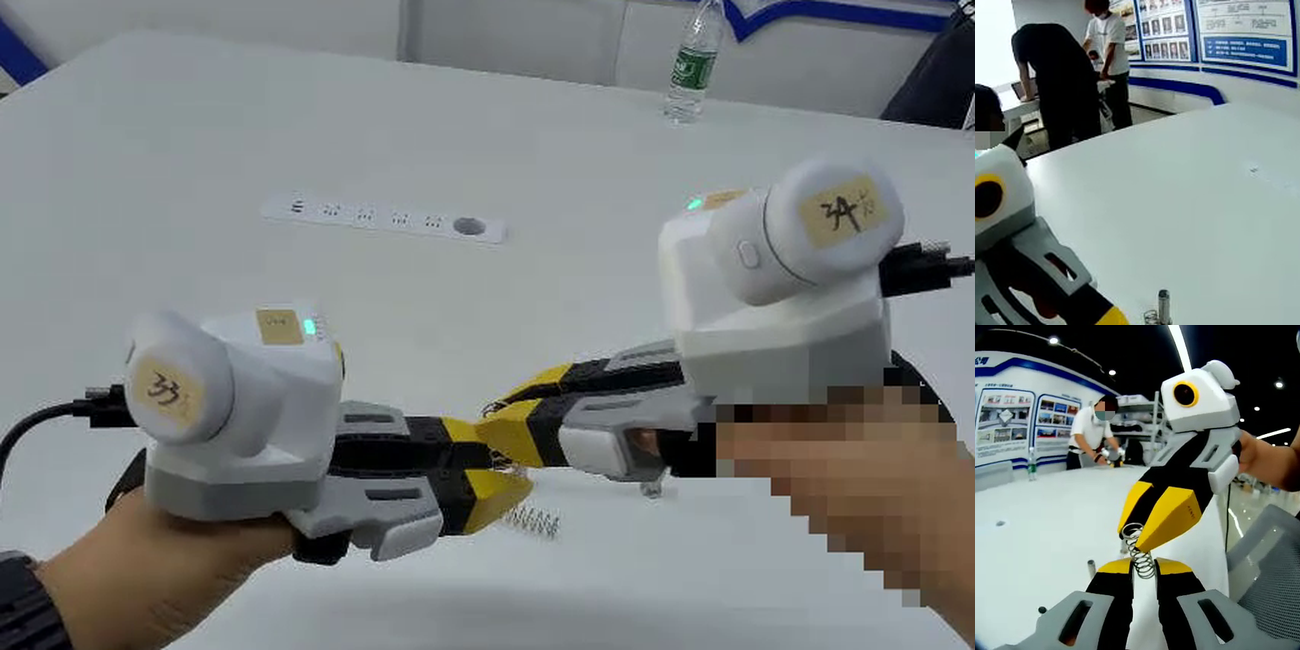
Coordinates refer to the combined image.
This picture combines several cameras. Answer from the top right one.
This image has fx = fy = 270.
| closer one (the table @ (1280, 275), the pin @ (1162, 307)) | The pin |
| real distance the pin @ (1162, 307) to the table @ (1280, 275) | 17.6 cm |
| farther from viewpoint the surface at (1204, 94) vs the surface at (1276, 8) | The surface at (1204, 94) |
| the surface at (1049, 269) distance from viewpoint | 14.6 cm |
